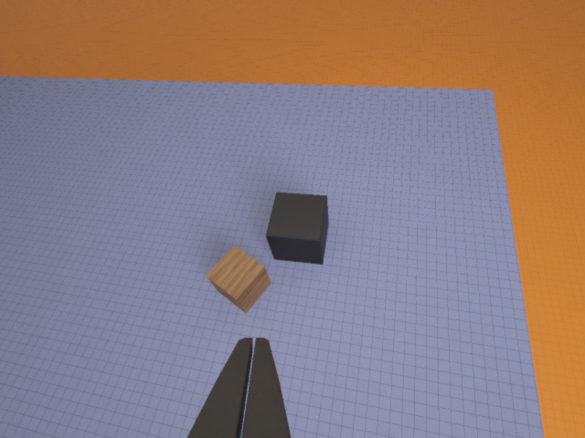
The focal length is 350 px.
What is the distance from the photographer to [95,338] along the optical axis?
0.353 m

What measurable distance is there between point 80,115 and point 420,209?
52.8 cm

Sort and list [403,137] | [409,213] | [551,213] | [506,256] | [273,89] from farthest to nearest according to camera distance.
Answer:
[551,213]
[273,89]
[403,137]
[409,213]
[506,256]

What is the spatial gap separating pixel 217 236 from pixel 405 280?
0.686 feet

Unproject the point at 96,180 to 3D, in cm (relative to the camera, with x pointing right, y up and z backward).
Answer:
(-26.4, 5.2, -47.5)

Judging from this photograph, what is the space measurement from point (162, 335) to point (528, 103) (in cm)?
175.7

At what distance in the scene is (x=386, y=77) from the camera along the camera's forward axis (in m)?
1.732

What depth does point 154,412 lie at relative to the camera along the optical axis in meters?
0.309

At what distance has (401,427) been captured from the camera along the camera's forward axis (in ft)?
0.926

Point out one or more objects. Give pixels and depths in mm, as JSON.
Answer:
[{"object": "cube", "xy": [298, 227], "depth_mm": 334}]

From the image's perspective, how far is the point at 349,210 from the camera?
0.401 metres

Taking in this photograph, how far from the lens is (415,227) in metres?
0.379

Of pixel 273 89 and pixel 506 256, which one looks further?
pixel 273 89

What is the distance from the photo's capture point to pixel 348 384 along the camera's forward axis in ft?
0.996

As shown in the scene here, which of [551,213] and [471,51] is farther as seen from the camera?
[471,51]

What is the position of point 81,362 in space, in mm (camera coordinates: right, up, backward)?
(-204, -139, -341)

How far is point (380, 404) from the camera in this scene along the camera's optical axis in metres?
0.293
